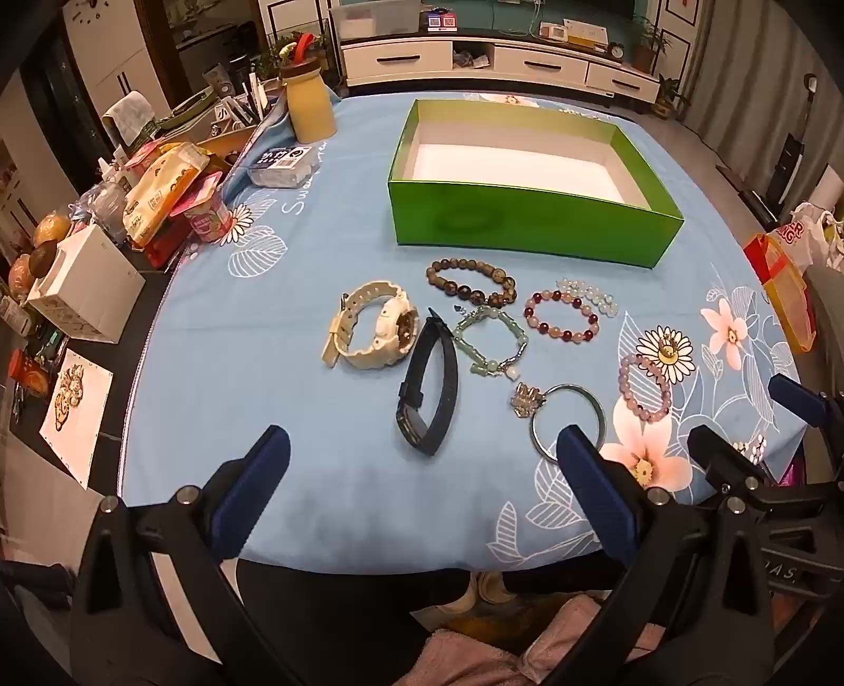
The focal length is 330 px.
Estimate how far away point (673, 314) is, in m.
0.251
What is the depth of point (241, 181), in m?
0.361
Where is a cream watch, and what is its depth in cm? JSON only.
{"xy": [396, 327], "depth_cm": 21.5}
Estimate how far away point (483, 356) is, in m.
0.237
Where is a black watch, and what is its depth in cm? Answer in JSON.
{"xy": [423, 437], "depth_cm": 18.5}
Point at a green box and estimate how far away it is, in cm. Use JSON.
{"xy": [496, 146], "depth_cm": 38.1}
